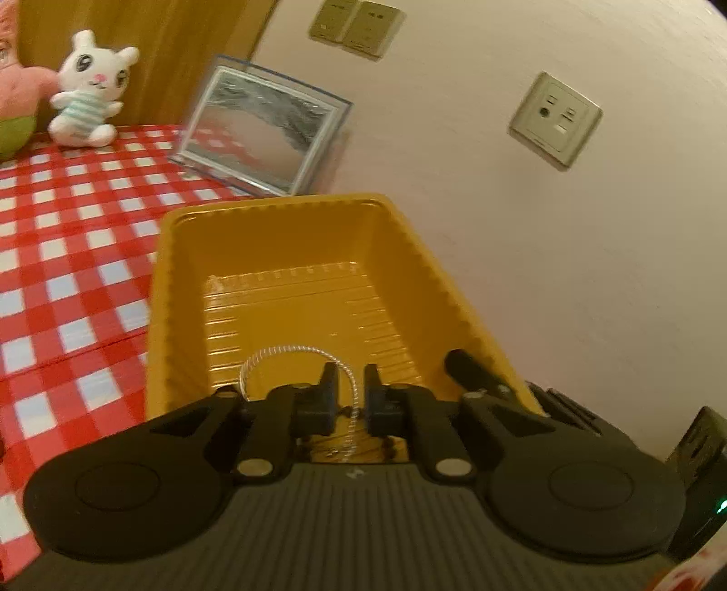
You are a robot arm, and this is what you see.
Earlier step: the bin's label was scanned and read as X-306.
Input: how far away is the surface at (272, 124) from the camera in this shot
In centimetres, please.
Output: approx. 41.8 centimeters
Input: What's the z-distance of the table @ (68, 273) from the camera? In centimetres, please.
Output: approx. 22.2 centimeters
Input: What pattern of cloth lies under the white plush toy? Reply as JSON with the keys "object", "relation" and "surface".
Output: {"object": "white plush toy", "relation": "on", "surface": "red and white checkered cloth"}
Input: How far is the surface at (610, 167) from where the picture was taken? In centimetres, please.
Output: approx. 27.7 centimeters
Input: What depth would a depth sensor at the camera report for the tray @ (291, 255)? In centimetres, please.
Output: approx. 31.7 centimeters
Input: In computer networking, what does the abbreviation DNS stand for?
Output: Domain Name System
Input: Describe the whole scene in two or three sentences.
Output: A black gripper reaches over a yellow-brown plastic bin that holds a thin, pale, curved cord or chain. The bin sits by a red and white checkered cloth, with plush toys and a clear framed panel farther back. A plain pale wall with outlet plates is on the right.
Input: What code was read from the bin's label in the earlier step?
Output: X-306
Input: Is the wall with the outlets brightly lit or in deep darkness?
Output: Fairly brightly lit
